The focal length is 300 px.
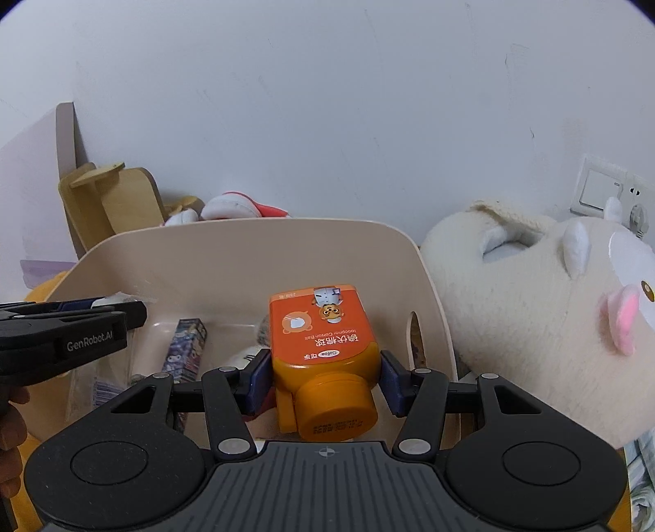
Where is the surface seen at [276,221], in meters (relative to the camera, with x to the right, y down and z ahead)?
(-0.040, -0.053, 0.241)

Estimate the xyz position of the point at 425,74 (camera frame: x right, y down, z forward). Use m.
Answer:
(0.111, -0.237, 0.269)

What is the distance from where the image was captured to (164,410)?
0.223ft

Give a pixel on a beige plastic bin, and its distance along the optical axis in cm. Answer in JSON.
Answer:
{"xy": [229, 254], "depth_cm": 26.2}

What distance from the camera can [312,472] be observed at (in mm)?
51

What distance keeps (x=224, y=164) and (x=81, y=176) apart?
269 millimetres

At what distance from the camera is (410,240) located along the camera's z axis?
0.211 metres

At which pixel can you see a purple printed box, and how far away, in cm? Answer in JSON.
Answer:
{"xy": [188, 348], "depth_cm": 26.0}

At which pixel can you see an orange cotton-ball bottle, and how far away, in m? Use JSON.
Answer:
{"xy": [323, 327], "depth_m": 0.132}

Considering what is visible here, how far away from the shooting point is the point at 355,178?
371mm

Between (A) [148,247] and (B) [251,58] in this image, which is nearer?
(A) [148,247]

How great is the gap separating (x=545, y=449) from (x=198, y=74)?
1.478ft

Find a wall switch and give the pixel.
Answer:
(605, 192)

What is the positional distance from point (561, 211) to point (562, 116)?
0.460ft

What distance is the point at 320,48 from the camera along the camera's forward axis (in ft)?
0.879

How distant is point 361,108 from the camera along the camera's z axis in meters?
0.311

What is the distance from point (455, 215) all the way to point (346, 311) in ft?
0.752

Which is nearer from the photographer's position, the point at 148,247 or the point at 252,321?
the point at 148,247

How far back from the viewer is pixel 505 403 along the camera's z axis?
7.7 centimetres

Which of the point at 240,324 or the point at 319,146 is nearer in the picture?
the point at 240,324

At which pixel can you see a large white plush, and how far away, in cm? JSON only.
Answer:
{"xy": [532, 310], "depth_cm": 17.0}

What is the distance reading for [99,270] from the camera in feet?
0.776
